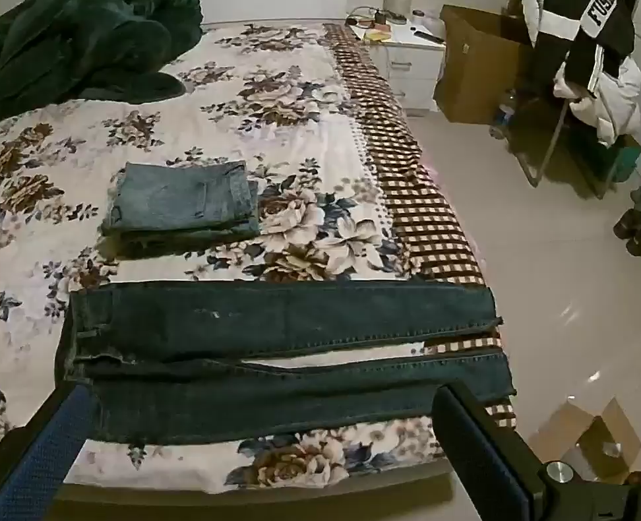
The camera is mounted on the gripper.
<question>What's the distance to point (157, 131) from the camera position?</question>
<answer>1158 millimetres</answer>
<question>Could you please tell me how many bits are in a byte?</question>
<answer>Eight bits</answer>
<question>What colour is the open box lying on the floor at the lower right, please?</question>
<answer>The box is brown.</answer>
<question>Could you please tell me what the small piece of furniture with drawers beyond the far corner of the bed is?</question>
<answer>It looks like a nightstand.</answer>
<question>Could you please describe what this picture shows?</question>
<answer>A robot's or hand-held gripper's view of a bedroom, with a pair of dark jeans laid out beside some folded denim on a flower-patterned bedspread, and a small nightstand and cardboard boxes on the floor nearby.</answer>
